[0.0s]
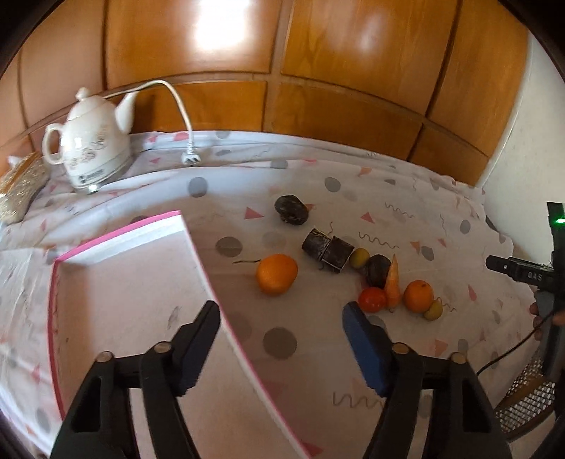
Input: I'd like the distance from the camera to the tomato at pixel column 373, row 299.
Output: 0.201 meters
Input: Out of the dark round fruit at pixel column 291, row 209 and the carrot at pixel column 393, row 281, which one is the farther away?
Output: the dark round fruit
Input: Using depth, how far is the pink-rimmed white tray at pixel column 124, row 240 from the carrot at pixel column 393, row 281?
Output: 0.298 meters
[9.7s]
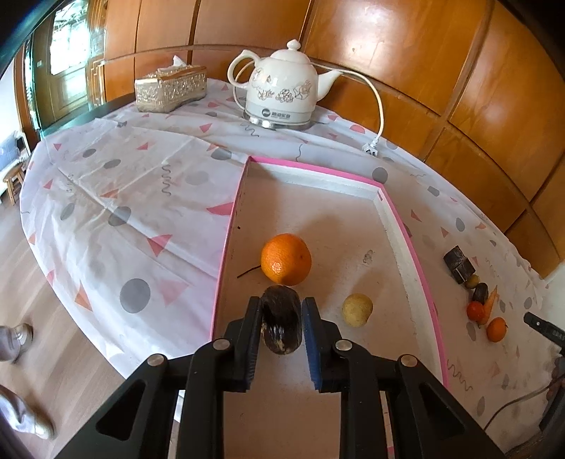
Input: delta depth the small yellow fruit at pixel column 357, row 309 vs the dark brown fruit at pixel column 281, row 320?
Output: 0.035 meters
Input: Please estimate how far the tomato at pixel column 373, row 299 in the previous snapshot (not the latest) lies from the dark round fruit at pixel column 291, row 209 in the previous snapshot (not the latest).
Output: 0.141 meters
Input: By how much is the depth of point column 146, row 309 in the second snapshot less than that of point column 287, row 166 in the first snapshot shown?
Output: 0.191 meters
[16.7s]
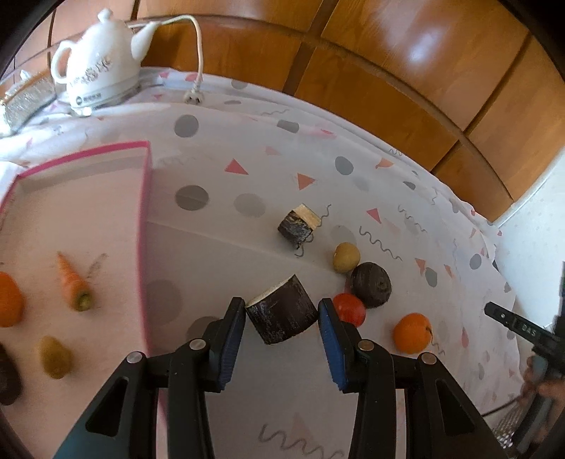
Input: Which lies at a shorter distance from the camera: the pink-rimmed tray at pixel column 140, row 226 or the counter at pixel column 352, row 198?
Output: the pink-rimmed tray
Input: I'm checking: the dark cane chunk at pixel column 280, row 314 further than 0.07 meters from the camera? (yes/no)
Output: yes
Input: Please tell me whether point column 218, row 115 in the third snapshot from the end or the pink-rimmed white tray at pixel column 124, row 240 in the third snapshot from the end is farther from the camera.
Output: point column 218, row 115 in the third snapshot from the end
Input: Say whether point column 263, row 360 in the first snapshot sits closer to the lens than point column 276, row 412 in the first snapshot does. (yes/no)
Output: no
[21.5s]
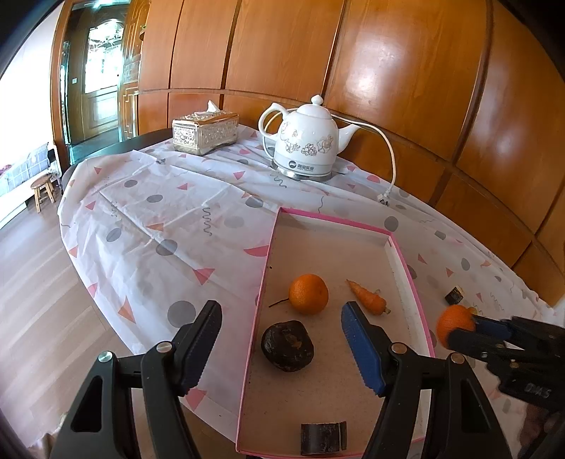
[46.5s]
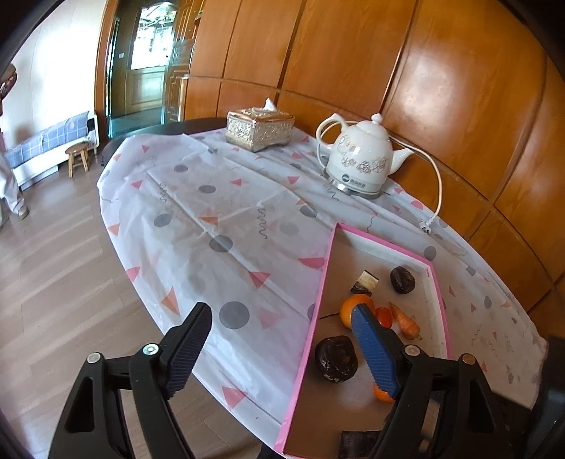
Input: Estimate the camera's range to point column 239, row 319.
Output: 0.202 meters
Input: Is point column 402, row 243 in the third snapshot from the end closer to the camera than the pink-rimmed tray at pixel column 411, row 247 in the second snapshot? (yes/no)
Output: no
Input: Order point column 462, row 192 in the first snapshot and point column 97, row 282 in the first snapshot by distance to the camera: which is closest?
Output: point column 97, row 282 in the first snapshot
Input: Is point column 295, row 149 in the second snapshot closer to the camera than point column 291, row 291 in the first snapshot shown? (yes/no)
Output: no
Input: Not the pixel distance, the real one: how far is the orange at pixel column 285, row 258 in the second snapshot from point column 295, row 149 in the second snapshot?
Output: 0.227 meters
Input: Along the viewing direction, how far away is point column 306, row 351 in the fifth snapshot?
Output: 0.166 meters
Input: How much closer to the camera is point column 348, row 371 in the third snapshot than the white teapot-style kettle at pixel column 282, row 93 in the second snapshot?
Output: 0.258 meters
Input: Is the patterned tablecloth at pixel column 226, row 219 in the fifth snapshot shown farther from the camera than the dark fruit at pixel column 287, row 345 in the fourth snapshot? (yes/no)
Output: yes
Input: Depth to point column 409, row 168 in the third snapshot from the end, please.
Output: 0.380 meters
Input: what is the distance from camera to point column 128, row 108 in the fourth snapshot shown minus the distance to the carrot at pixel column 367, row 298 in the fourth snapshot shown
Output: 1.226 meters
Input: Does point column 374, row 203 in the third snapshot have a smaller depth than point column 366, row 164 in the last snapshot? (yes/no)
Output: yes
